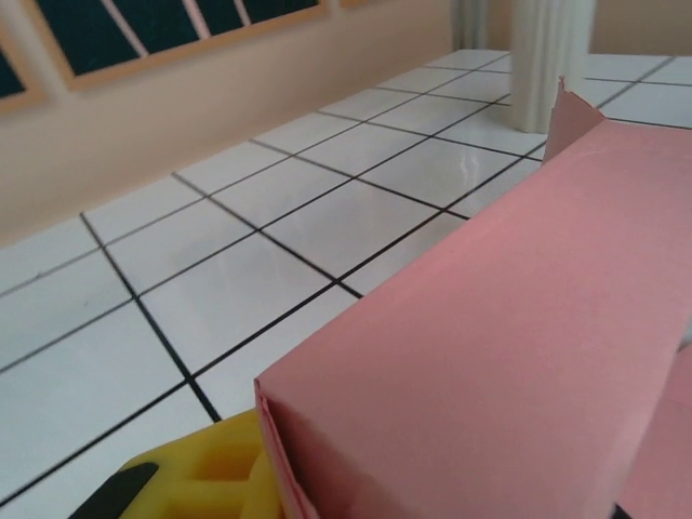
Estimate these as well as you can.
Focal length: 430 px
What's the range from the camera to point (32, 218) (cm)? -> Looks like 43.0 cm.
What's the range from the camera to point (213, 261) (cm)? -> Looks like 31.0 cm.
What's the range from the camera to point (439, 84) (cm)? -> Looks like 54.7 cm.
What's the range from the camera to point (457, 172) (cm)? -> Looks like 34.9 cm.
